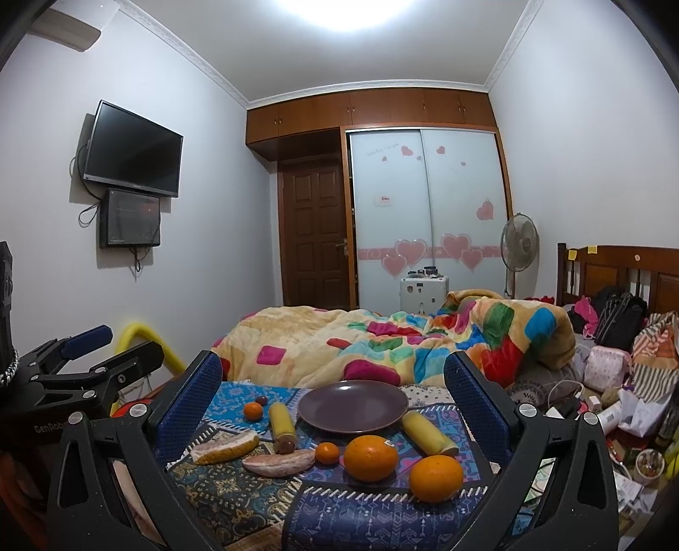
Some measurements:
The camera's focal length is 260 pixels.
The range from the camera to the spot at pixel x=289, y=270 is 3.1 meters.
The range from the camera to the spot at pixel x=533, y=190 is 1.6 meters.
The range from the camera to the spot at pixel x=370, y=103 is 2.1 meters.
